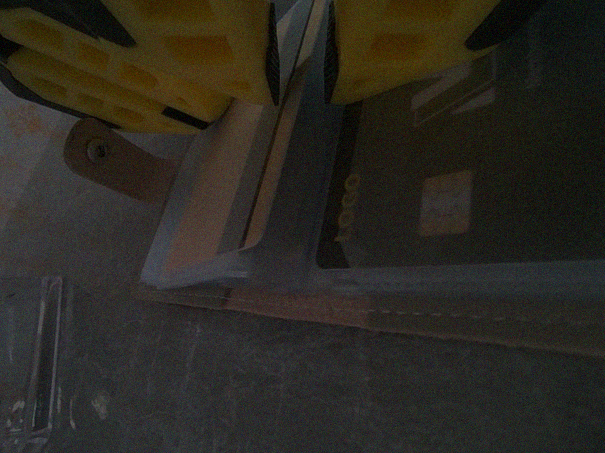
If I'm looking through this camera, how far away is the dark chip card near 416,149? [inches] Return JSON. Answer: {"result_in": 2.7}
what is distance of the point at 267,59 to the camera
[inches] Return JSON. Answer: {"result_in": 3.1}
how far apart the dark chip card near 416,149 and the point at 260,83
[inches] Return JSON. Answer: {"result_in": 1.4}
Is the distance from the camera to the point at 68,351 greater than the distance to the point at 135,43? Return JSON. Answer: {"result": true}
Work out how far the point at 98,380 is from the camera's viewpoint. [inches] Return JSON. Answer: {"result_in": 5.4}
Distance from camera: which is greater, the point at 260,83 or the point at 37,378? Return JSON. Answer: {"result": "point at 37,378"}
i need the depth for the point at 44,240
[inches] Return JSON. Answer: {"result_in": 11.8}
